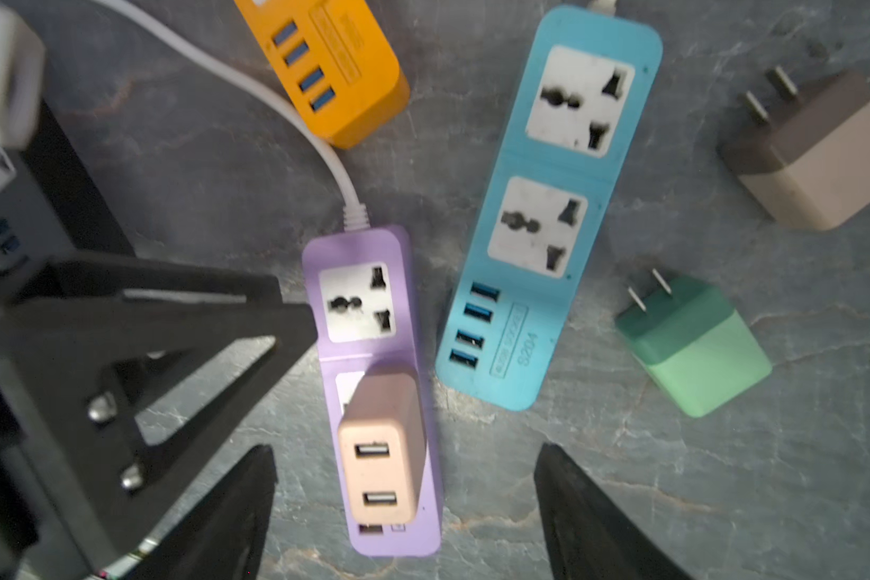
To get to the purple power strip at (382, 243), must the green plug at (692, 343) move right or left in the picture? Left.
Are the jaws located right of the blue power strip at (594, 56) in this frame? True or false? False.
Up or down in the image: which way must the purple power strip at (382, 243) move to reach the green plug? Down.
Toward the blue power strip at (594, 56), does the green plug need to move up or down in the image? Up.
